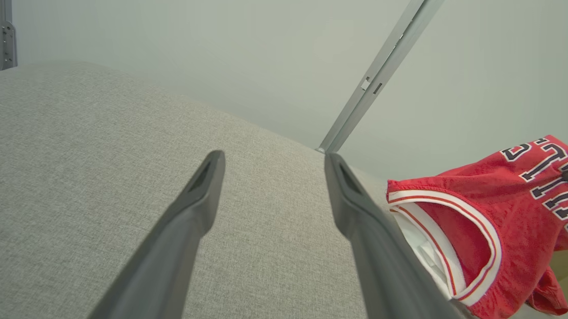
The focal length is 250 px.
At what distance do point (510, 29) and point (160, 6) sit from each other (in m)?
0.854

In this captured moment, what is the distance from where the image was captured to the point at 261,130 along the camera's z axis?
0.443m

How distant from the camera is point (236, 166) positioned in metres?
0.320

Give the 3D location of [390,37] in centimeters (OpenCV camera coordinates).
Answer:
(26.3, -30.3, 61.5)

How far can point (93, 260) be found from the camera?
17.0cm

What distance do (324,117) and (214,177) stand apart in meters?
0.669

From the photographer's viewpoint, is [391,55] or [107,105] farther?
[391,55]

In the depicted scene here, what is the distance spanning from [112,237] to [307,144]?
637 millimetres

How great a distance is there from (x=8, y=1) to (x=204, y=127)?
2.144ft

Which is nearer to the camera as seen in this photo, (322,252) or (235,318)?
(235,318)

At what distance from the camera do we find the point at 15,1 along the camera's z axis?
50.0 cm

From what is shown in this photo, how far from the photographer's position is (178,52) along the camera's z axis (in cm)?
60.7

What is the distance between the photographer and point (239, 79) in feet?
2.160

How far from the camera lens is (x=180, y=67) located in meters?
0.630

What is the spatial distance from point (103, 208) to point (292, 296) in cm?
17.9

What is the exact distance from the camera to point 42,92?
0.269 metres

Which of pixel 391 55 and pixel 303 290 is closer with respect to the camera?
pixel 303 290

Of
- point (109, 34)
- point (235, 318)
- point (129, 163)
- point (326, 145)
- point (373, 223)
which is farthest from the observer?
point (326, 145)

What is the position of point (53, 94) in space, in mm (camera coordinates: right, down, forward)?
(-280, -78, 274)

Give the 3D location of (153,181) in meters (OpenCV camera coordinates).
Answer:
(-0.131, 0.022, 0.244)

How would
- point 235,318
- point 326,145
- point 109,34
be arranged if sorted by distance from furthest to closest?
point 326,145 → point 109,34 → point 235,318

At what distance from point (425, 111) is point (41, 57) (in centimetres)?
106.0

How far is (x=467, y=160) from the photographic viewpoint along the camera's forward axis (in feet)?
2.663
